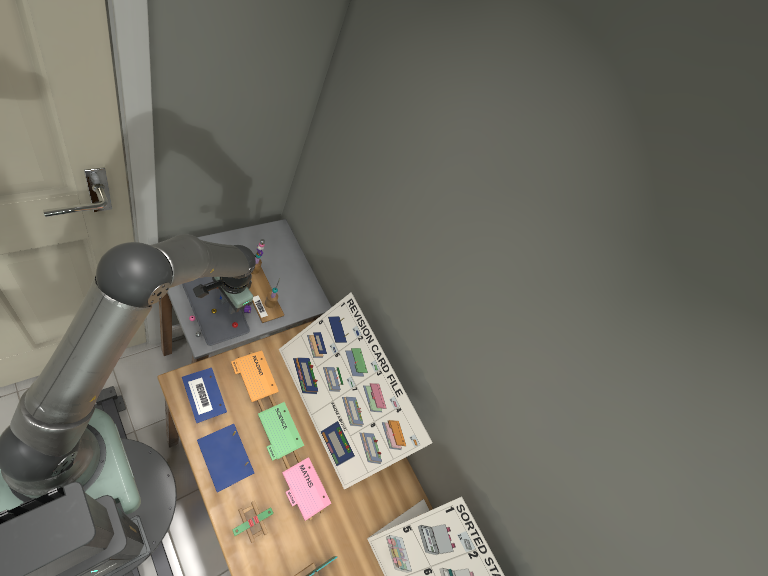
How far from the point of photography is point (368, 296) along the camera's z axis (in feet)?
4.013

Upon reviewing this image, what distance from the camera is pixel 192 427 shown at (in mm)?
1115

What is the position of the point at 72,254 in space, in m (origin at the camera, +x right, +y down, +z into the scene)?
(-0.843, -0.091, 1.216)

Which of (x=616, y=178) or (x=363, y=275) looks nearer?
(x=616, y=178)

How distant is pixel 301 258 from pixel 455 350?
0.673 m

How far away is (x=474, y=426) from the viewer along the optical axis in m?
1.006

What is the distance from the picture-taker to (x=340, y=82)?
41.59 inches

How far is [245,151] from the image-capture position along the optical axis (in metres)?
1.188

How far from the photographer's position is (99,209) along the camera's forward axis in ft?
3.636

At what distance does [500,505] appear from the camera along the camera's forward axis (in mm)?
1009

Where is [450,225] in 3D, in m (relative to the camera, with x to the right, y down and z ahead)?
(0.132, -0.124, 0.891)

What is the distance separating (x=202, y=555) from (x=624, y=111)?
6.072ft

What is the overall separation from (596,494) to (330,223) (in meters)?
0.905

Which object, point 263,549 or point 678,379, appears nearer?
point 678,379

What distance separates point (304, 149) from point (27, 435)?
0.918 metres

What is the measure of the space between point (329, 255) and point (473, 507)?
2.553ft

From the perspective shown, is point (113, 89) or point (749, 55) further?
point (113, 89)

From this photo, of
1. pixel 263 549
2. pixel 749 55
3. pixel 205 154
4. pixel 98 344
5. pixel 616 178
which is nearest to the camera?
pixel 749 55

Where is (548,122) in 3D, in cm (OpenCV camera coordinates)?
(24.4, -24.5, 66.5)

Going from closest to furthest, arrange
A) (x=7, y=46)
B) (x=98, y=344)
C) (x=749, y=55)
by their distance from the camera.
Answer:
(x=749, y=55) → (x=98, y=344) → (x=7, y=46)

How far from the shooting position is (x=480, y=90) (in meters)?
0.746

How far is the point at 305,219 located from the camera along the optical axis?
140.4cm

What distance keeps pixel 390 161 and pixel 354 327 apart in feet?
1.401
